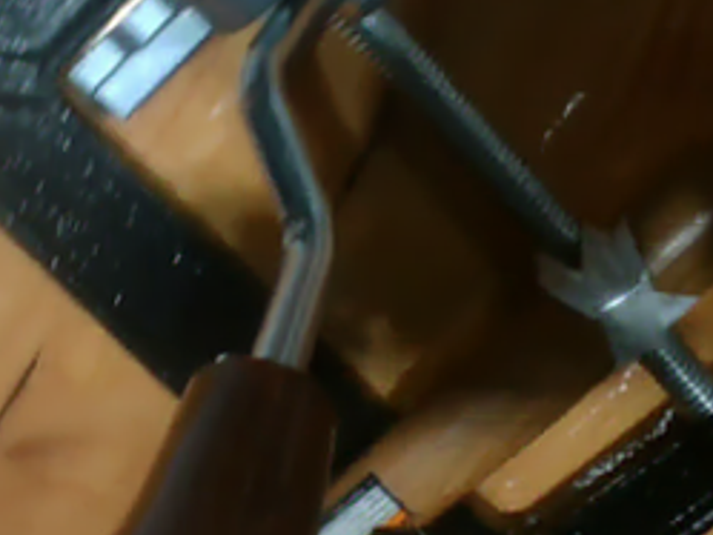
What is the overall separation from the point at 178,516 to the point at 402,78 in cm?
21.8

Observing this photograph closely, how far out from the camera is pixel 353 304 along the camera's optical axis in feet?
1.405

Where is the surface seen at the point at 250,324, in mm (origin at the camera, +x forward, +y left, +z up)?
(418, 34, -19)

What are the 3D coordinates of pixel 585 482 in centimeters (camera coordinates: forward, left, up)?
(45.0, -7.6, -7.2)

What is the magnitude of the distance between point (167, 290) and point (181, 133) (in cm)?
5.0

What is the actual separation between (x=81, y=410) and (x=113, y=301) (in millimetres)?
46

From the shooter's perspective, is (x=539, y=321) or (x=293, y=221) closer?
(x=293, y=221)

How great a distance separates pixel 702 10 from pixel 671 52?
0.051 ft

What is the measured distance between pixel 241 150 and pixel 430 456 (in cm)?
11.2

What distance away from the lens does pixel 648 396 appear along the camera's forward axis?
1.475 ft

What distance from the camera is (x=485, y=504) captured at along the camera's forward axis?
17.65 inches

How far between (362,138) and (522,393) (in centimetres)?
9.3

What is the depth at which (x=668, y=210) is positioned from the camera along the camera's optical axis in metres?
0.380

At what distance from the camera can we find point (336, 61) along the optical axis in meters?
0.404

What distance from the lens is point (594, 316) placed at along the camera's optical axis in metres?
0.381

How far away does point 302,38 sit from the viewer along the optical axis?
31.4 centimetres

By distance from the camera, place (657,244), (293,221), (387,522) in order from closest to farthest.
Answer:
(293,221) → (657,244) → (387,522)

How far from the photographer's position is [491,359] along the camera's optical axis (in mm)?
400

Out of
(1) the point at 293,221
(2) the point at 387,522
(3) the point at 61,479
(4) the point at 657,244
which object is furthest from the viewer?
(3) the point at 61,479

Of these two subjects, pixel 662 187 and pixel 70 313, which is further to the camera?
pixel 70 313

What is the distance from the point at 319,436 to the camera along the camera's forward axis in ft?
0.750

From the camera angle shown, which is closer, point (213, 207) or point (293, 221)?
point (293, 221)

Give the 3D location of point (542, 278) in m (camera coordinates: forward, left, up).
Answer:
(0.394, -0.055, -0.003)
